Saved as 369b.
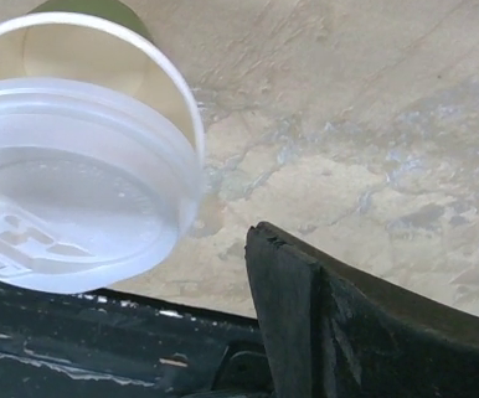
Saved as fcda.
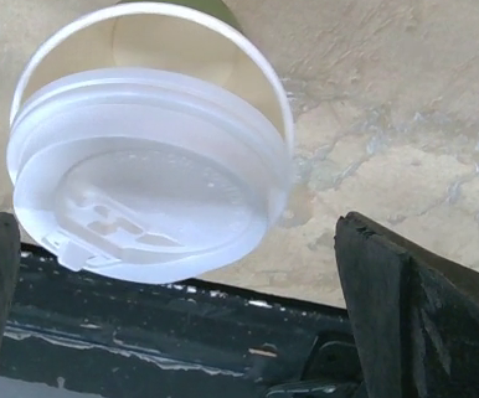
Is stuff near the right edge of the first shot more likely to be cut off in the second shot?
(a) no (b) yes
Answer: b
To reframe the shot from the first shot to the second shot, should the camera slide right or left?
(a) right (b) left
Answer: b
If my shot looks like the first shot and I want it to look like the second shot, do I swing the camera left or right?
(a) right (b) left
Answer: b
